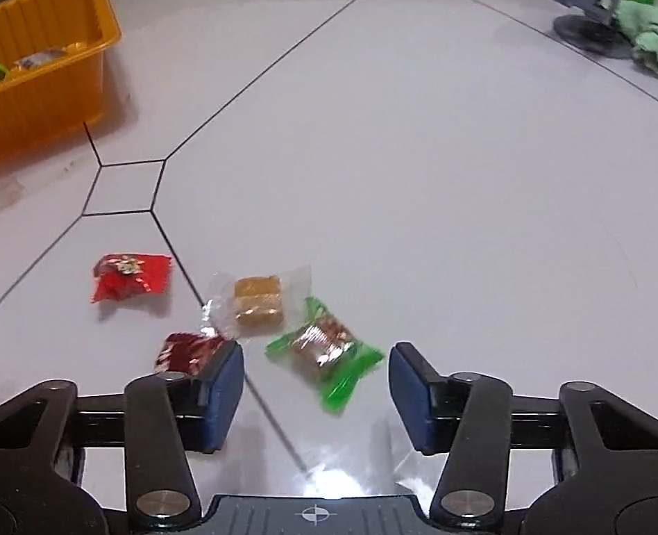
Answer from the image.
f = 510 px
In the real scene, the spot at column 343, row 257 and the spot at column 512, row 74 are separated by 0.222 meters, point to point.
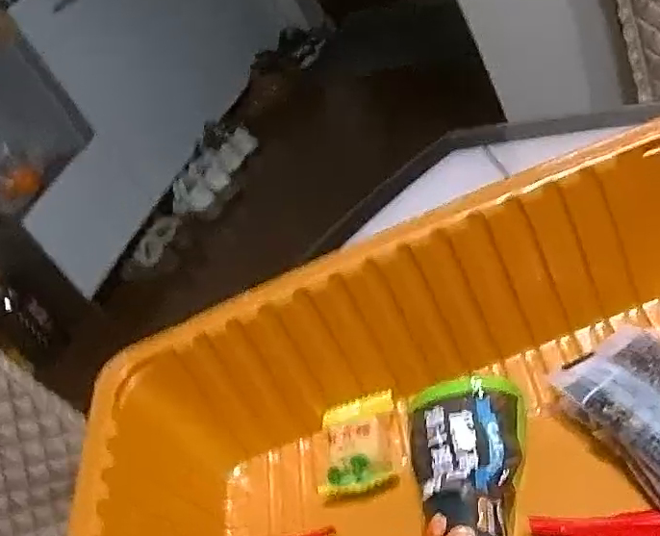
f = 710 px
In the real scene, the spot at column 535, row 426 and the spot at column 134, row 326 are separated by 1.861 meters, point to point.
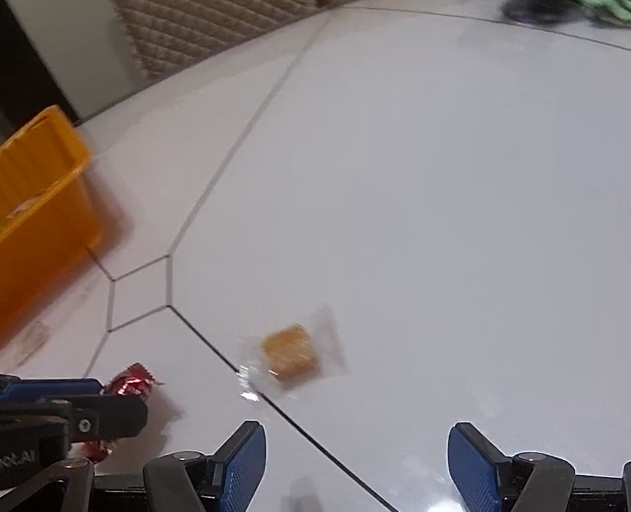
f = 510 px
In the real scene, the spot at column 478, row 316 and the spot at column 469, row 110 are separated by 0.171 meters, point to point.
